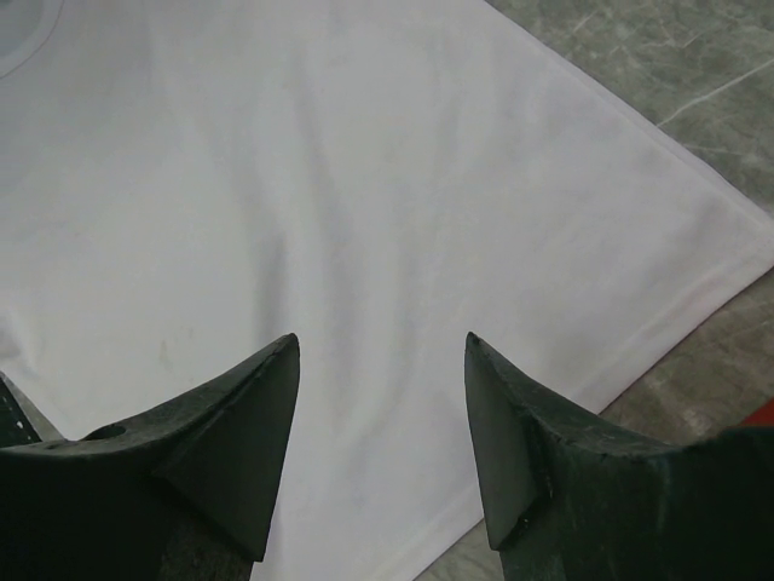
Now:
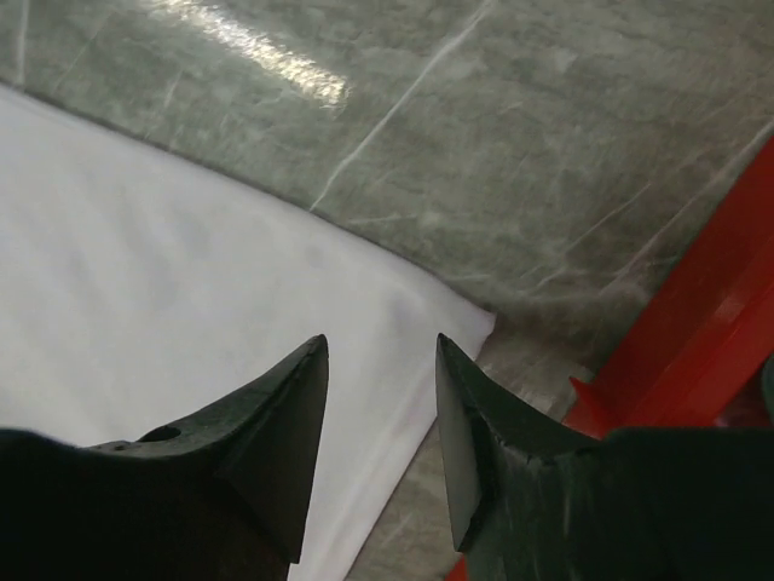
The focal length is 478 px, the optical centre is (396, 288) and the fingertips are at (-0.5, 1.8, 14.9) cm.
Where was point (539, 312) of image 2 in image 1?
out of view
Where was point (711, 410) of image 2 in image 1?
out of view
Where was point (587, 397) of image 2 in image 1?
out of view
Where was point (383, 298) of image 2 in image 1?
[699, 203]
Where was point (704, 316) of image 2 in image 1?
out of view
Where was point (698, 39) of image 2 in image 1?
out of view
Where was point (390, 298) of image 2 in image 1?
[705, 203]
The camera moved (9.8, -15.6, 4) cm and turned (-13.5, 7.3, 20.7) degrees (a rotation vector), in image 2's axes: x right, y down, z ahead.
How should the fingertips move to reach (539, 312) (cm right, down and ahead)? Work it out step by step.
Match in image 1: out of view, so can't triangulate
Depth ≈ 21.1 cm
Right of the camera = (x − centre x) × depth / focal length = (539 − 396) × 21.1 / 478 = 6.3 cm
Down from the camera = (y − centre y) × depth / focal length = (312 − 288) × 21.1 / 478 = 1.1 cm
Offset = (right, down, depth) − fingertips = (6.3, 1.1, 21.1) − (-0.5, 1.8, 14.9) = (6.8, -0.7, 6.2) cm
Between the fingers? no
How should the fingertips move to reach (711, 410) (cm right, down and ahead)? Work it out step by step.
Match in image 1: out of view, so can't triangulate
Depth ≈ 13.4 cm
Right of the camera ≈ 9.0 cm
Down from the camera ≈ 3.5 cm
Offset = (right, down, depth) − fingertips = (9.0, 3.5, 13.4) − (-0.5, 1.8, 14.9) = (9.5, 1.7, -1.5) cm
Between the fingers? no
